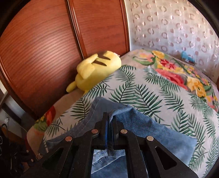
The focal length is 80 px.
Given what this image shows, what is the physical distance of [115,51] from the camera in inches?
34.03

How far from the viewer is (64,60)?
1.687 feet

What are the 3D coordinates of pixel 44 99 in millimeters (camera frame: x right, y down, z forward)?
(-462, 34, 501)

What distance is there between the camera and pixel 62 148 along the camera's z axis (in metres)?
0.055

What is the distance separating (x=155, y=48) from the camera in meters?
1.432

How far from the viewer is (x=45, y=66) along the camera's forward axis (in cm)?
42.4

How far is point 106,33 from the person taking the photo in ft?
2.172

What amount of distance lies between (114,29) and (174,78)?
0.781 m

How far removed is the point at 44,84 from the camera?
1.516 feet

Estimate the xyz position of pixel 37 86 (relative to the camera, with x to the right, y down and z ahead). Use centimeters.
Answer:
(-46.6, -5.7, 42.4)

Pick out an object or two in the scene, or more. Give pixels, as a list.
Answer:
- wooden wardrobe doors (41, 40)
- pants (136, 121)

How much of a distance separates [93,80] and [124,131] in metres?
0.461

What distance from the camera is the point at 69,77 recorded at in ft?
1.981

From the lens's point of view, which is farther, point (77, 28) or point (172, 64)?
point (172, 64)

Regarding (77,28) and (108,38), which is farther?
(108,38)

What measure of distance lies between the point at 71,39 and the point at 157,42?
1.678 m

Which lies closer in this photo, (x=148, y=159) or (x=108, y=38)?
(x=148, y=159)

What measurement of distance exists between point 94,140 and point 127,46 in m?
1.150
